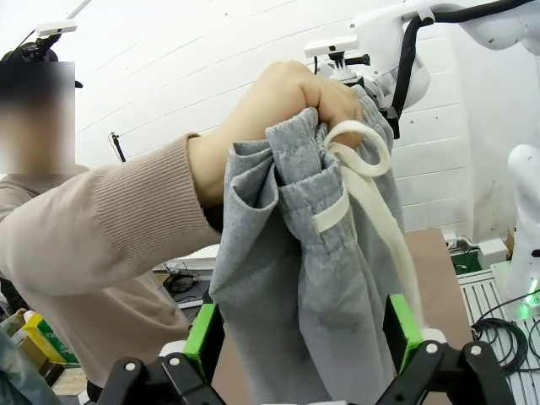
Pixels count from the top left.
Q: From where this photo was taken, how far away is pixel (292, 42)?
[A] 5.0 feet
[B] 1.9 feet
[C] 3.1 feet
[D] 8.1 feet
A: [A]
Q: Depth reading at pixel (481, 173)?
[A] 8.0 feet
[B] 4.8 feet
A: [B]
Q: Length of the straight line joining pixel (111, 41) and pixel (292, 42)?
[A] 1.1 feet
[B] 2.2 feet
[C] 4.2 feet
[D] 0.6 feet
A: [C]
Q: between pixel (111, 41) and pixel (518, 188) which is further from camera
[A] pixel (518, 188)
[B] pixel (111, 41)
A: [B]
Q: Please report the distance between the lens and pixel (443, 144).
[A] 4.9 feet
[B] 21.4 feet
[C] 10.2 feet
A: [A]
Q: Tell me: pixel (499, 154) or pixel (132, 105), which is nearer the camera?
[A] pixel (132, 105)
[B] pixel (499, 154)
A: [B]
